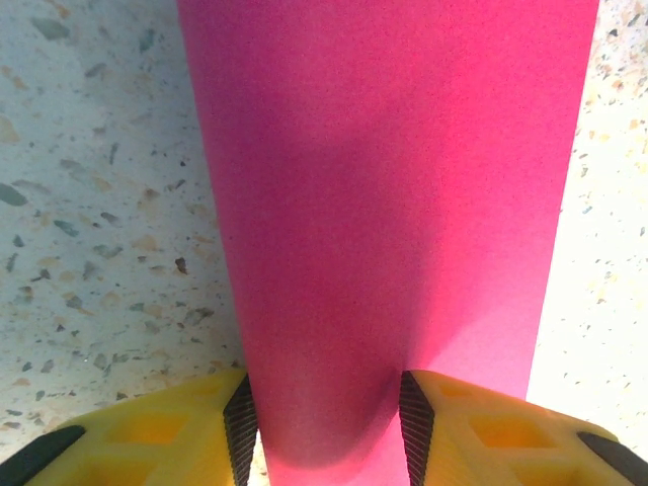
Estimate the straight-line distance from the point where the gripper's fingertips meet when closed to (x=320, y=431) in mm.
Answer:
13

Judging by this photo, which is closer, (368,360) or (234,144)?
(234,144)

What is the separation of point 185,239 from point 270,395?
41 mm

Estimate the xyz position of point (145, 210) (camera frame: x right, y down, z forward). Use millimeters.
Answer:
(-32, -6, 70)

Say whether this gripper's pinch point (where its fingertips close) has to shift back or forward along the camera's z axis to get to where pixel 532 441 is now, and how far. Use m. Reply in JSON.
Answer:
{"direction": "back", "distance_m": 0.031}

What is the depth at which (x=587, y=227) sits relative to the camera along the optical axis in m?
0.108

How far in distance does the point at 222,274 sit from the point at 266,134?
30 mm

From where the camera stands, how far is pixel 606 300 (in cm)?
12.3

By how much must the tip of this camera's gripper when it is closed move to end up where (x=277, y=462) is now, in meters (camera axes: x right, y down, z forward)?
(-0.013, 0.022, 0.007)

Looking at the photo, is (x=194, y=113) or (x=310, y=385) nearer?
(x=194, y=113)

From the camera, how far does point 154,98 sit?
0.210ft

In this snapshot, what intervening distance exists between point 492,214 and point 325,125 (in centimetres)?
4.7

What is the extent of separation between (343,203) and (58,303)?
56 millimetres

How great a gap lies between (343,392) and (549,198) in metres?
0.069

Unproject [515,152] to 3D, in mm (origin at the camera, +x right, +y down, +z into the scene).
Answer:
(43, -20, 88)

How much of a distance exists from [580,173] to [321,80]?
0.243 feet

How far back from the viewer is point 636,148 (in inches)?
4.02

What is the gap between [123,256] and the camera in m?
0.072

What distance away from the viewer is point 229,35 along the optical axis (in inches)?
2.39

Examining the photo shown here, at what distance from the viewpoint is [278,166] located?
70 millimetres

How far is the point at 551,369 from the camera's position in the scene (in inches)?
5.06

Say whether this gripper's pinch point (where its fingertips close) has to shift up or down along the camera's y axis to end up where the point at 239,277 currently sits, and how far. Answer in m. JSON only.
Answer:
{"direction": "up", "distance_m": 0.027}

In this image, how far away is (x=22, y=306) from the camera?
0.070 metres

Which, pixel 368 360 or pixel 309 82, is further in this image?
pixel 368 360

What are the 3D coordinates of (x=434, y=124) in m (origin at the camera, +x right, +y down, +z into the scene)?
(0.022, -0.023, 0.078)
